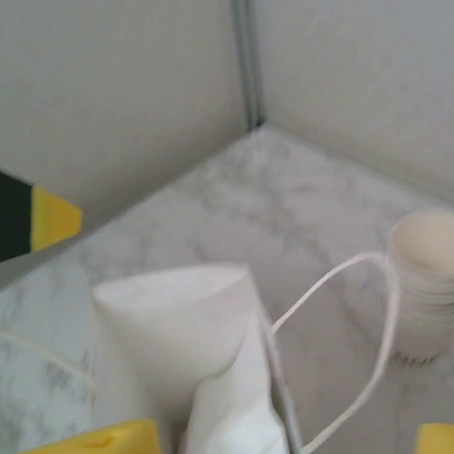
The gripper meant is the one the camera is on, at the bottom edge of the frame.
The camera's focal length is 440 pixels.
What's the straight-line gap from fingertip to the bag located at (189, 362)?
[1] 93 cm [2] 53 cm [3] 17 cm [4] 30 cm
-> 4
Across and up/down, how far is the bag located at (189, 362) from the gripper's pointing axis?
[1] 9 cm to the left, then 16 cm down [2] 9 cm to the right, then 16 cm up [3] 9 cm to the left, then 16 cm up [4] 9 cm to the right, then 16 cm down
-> 1
